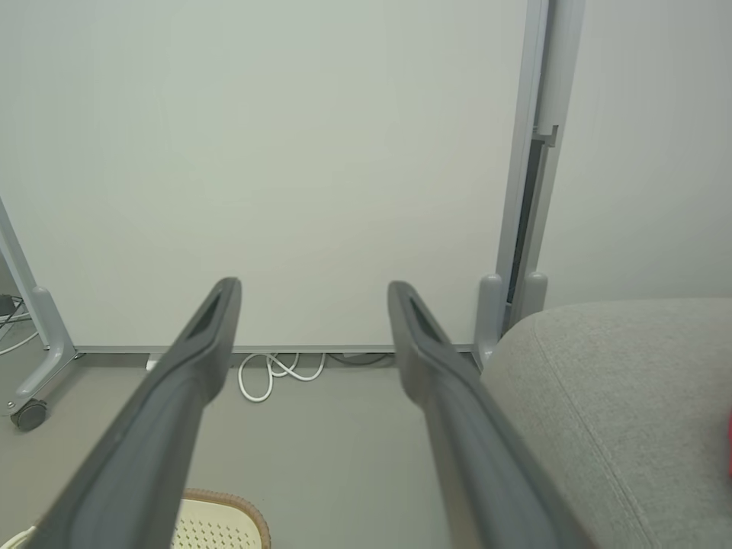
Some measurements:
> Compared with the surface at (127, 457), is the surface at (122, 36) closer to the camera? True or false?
false
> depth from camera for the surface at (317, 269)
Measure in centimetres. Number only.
71.5
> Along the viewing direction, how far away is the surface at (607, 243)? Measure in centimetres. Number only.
70.1
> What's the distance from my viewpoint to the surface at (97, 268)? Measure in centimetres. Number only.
70.6
